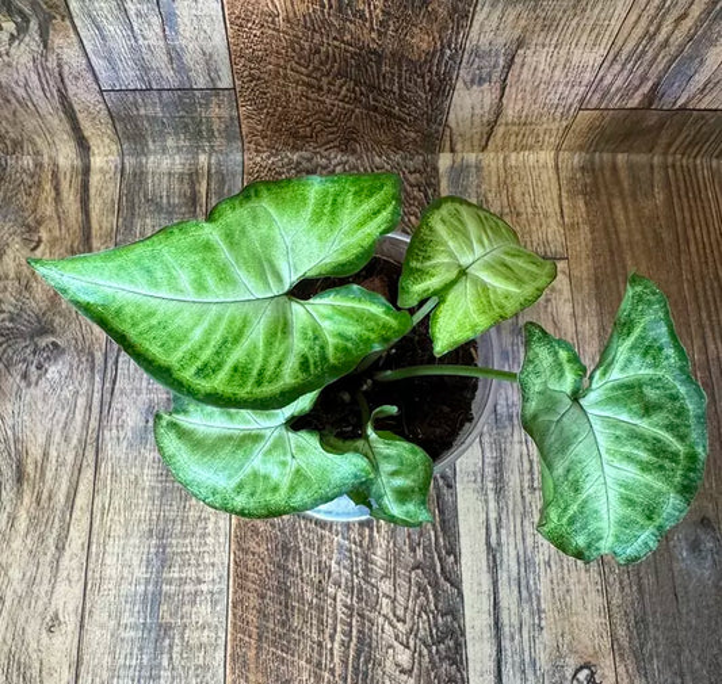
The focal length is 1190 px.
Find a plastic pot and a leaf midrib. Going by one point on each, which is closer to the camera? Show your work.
Plastic pot: at (465, 436), depth ≈ 52.8 cm
Leaf midrib: at (163, 295), depth ≈ 41.1 cm
Depths: 41.1 < 52.8
Closer to the camera: leaf midrib
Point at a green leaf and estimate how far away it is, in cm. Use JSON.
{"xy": [245, 289], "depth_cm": 42.7}
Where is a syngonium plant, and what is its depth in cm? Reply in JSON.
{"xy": [328, 336], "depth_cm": 42.9}
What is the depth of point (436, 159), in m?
0.67
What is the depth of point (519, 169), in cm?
67.0
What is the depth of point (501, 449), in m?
0.62
